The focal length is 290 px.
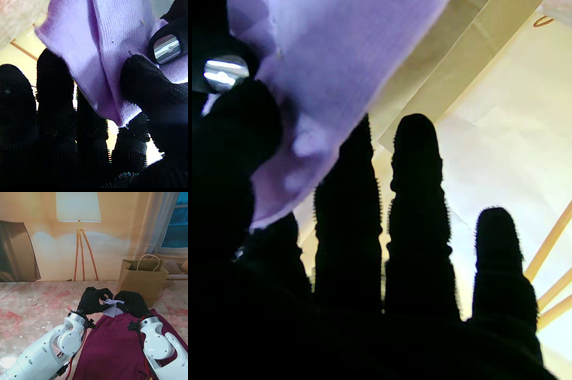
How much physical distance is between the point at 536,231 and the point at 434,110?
247mm

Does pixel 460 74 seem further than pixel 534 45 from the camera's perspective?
No

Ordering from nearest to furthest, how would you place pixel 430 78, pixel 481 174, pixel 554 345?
pixel 430 78, pixel 554 345, pixel 481 174

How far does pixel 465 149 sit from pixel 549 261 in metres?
0.21

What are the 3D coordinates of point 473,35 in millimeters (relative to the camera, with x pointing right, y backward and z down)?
(88, -297, -152)

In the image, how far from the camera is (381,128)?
0.29 meters

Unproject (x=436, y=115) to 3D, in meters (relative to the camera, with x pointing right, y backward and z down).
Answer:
(0.062, -0.348, -0.088)

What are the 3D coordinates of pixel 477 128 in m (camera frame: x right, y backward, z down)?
(0.158, -0.514, -0.104)

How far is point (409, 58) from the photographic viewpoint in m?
0.28

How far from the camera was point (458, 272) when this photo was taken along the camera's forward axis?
0.46m

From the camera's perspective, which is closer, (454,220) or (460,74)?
(460,74)

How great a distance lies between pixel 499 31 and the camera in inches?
12.56

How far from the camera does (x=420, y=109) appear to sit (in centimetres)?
32.5

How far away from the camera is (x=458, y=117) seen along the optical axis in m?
0.53

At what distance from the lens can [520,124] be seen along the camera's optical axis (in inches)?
19.14

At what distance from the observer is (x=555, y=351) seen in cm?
41.3

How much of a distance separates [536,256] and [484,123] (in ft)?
0.73

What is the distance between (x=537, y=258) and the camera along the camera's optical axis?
1.456ft

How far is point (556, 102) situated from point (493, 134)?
94 millimetres

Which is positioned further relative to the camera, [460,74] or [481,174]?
[481,174]

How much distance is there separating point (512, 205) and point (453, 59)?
0.26 meters

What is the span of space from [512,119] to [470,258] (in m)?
0.23

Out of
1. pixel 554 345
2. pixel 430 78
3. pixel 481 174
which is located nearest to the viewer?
pixel 430 78
